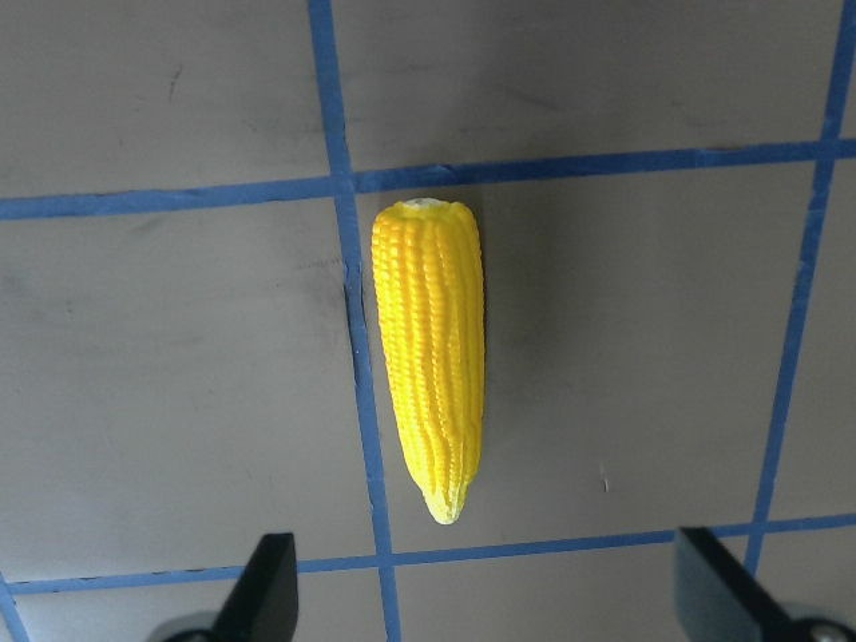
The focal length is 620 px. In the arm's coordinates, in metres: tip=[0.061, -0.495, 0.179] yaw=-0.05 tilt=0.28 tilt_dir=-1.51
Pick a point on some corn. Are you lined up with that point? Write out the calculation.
Corn: at (431, 355)
Spot straight below the gripper: (448, 340)
Error right in the picture ≈ -0.008 m
Error up in the picture ≈ -0.007 m
Picture right, in the arm's axes = (cos(yaw), sin(yaw)) = (cos(-0.05), sin(-0.05)) = (0.999, -0.050)
Picture up, in the arm's axes = (-sin(yaw), cos(yaw)) = (0.050, 0.999)
Move = error right × picture right + error up × picture up = -0.008 × (0.999, -0.050) + (-0.007) × (0.050, 0.999) = (-0.008, -0.007) m
Goal = tip + move = (0.061, -0.495) + (-0.008, -0.007) = (0.053, -0.502) m
Length of the move = √((-0.008)² + (-0.007)²) = 0.011 m
Lined up (within 0.02 m)? 0.011 < 0.02, so yes
